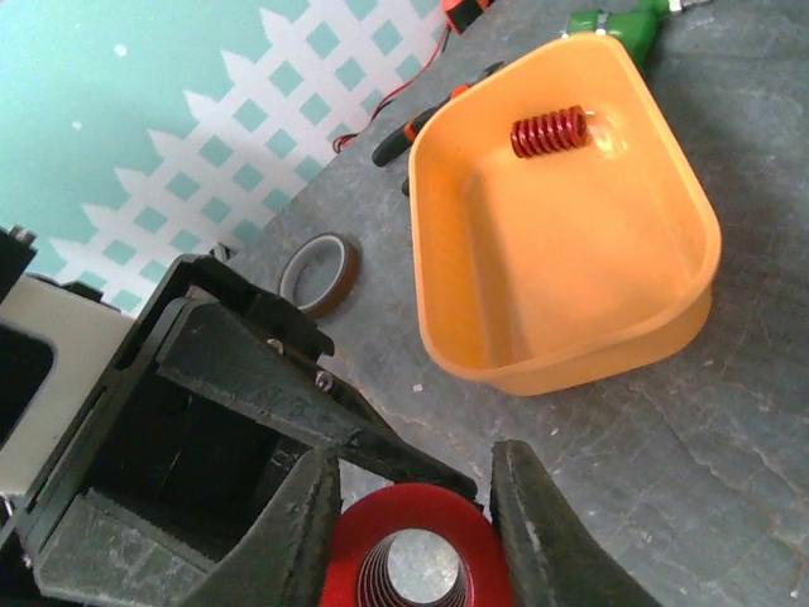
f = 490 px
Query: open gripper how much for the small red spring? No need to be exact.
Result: 3 cm.
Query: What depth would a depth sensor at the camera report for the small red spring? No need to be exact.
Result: 36 cm.
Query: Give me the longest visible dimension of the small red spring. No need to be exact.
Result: 5 cm.
